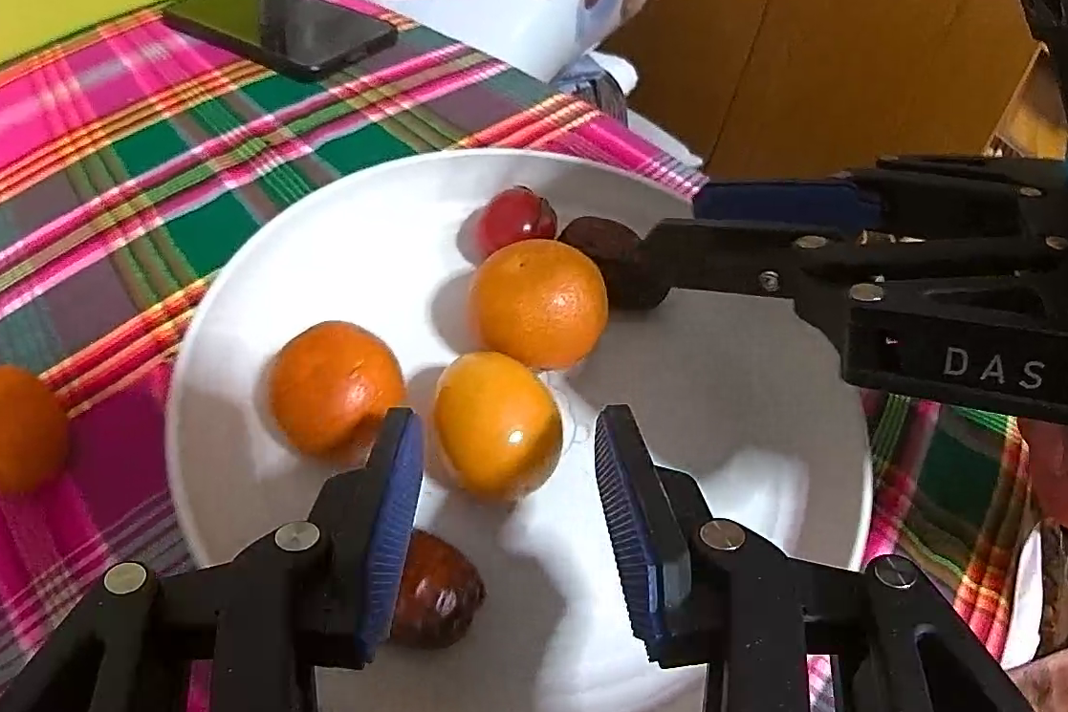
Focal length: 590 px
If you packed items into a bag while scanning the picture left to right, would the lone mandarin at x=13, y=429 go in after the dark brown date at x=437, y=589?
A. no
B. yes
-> A
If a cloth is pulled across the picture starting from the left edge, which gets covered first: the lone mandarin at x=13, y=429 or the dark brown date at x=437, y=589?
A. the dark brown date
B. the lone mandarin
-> B
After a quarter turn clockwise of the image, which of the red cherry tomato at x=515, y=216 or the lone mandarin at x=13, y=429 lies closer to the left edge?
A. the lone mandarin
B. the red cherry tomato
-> A
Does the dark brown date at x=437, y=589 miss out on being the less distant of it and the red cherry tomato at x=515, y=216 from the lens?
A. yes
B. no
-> B
